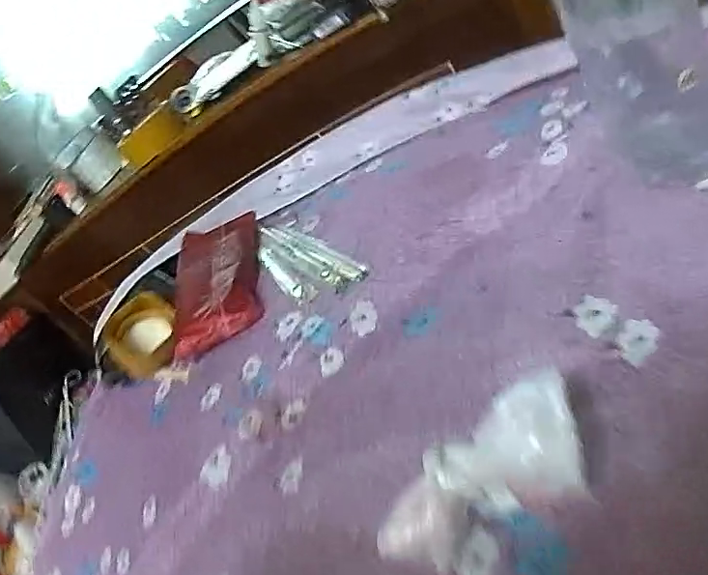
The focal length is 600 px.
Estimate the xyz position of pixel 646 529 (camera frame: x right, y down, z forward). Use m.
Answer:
(0.113, 0.092, 0.196)

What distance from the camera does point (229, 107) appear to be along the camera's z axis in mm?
819

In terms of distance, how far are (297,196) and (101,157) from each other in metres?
0.61

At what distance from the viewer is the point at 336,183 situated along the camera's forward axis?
0.59 metres

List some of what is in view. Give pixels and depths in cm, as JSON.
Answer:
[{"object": "crumpled plastic wrapper", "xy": [495, 466], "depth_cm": 22.3}]

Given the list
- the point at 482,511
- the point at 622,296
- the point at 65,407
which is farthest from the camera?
the point at 65,407

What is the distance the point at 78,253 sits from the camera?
1.10 meters

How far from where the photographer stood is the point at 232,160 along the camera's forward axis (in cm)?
87.7

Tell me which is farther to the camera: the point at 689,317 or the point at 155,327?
the point at 155,327

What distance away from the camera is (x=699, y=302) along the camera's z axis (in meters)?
0.26

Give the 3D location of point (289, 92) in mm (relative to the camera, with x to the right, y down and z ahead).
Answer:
(-99, -270, 788)

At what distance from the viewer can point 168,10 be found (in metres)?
2.96

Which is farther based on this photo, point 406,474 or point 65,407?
point 65,407

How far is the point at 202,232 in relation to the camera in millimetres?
659

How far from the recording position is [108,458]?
1.659ft

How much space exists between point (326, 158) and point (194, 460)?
344 millimetres

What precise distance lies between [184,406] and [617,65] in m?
0.40

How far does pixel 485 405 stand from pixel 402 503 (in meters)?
0.07
